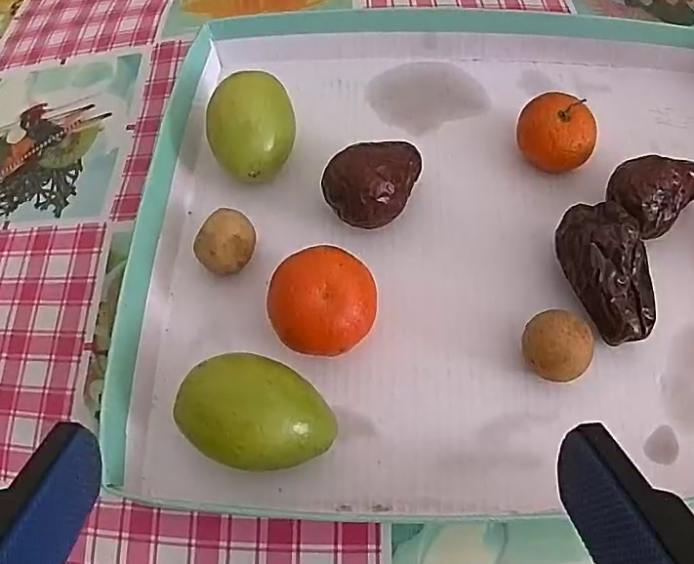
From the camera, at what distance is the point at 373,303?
0.212 metres

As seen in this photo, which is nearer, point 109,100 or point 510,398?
point 510,398

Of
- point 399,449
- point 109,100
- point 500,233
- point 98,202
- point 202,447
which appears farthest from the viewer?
point 109,100

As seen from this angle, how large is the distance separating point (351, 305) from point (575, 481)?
0.377ft

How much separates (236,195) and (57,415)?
12.4cm

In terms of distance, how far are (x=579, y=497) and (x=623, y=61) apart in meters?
0.269

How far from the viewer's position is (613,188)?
0.230 metres

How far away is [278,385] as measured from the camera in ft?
0.625

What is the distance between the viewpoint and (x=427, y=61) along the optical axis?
29.6 cm

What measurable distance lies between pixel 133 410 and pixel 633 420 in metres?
0.187

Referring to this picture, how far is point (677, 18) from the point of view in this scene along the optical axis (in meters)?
0.307

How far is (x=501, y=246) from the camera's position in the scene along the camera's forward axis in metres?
0.243

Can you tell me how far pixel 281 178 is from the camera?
26.5cm

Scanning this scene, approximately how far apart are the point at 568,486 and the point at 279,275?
13.2cm

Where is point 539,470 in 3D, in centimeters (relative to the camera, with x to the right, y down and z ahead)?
(6.9, 6.8, 20.1)

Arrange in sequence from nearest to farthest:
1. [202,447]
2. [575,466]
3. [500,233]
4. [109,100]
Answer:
[575,466]
[202,447]
[500,233]
[109,100]

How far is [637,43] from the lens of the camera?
27.7 cm

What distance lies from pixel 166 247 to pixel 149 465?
0.297 feet

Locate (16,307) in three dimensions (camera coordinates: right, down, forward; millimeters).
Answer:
(-152, 13, 247)

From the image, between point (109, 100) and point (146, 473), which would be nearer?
point (146, 473)

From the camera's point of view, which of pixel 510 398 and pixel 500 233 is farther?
pixel 500 233

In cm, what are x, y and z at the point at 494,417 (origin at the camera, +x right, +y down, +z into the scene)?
(5.4, 4.9, 21.1)

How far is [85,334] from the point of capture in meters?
0.239
